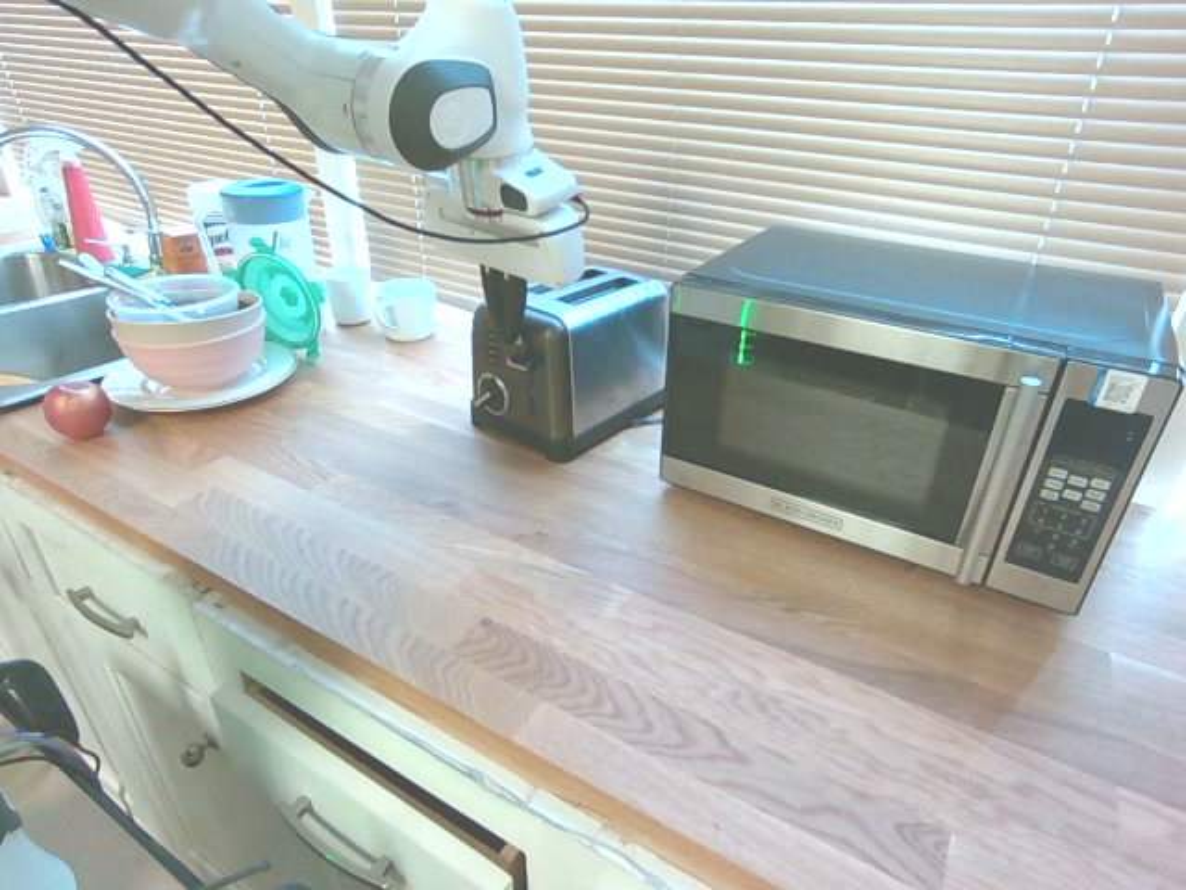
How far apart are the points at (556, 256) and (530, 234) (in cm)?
4.0
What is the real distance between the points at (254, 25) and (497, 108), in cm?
19.1
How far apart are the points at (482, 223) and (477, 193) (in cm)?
5.8
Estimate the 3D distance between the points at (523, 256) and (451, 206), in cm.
10.5
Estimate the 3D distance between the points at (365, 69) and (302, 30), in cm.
7.8
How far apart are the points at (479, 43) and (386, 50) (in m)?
0.08
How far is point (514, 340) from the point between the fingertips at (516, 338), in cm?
1.4
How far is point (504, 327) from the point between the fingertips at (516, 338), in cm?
2.2
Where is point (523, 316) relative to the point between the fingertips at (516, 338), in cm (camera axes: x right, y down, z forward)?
1.1, -2.1, -2.4
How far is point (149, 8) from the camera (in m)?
0.42
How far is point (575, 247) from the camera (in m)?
0.71
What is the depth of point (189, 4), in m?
0.43
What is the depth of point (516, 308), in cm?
80.4
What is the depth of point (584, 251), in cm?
72.6
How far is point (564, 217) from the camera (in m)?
0.70
